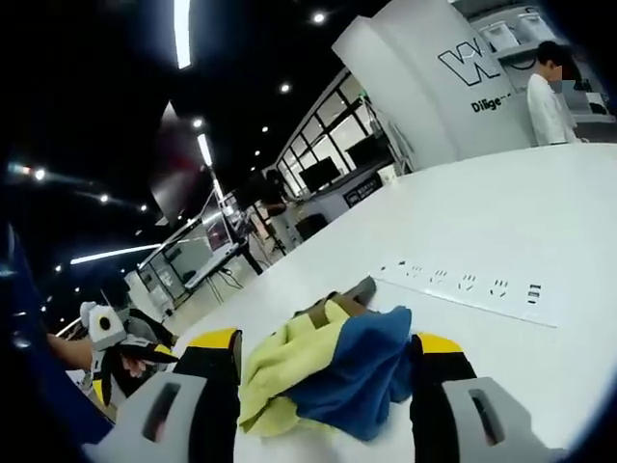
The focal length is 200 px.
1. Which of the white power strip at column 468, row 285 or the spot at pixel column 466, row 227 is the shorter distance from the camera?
The closer one is the white power strip at column 468, row 285.
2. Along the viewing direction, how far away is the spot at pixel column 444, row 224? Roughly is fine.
Around 325 mm.
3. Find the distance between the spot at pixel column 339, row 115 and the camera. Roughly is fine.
It's roughly 3391 mm from the lens.
